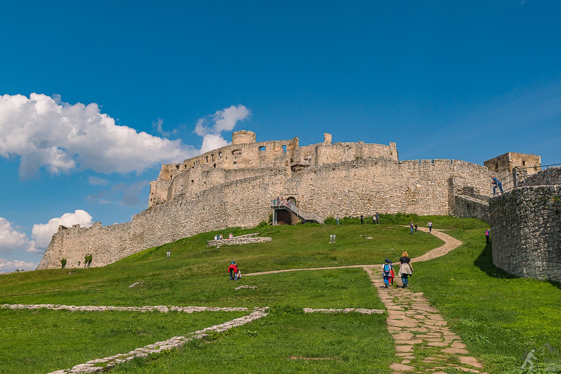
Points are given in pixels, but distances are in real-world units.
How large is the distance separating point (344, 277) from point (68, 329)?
12.0m

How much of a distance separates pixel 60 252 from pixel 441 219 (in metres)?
66.1

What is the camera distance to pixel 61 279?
31281 millimetres

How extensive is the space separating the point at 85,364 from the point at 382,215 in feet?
122

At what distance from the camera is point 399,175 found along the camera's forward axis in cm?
4400

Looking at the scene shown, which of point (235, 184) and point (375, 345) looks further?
point (235, 184)

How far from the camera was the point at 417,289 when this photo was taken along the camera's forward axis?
635 inches

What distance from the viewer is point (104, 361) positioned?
323 inches

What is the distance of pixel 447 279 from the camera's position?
17531 millimetres

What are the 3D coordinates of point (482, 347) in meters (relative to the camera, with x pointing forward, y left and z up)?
(8.49, -4.10, -3.25)

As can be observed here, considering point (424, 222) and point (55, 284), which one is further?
point (424, 222)

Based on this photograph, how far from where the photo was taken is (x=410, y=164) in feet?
145

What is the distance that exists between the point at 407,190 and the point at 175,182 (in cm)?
4587

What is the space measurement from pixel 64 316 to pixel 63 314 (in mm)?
692

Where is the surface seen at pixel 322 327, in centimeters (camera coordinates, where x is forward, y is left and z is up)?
(1139, -114, -381)

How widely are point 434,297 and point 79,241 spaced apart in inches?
2834

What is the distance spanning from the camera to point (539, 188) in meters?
15.1

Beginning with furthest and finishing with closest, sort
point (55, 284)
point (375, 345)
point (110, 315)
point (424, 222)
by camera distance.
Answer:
point (424, 222) → point (55, 284) → point (110, 315) → point (375, 345)

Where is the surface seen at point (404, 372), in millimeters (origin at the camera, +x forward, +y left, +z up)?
(7078, -2102, -3132)

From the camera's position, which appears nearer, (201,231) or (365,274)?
(365,274)

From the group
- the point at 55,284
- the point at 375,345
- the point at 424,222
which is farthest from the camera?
the point at 424,222

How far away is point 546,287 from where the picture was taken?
13695 millimetres

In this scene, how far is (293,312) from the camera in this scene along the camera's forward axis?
13.2 meters
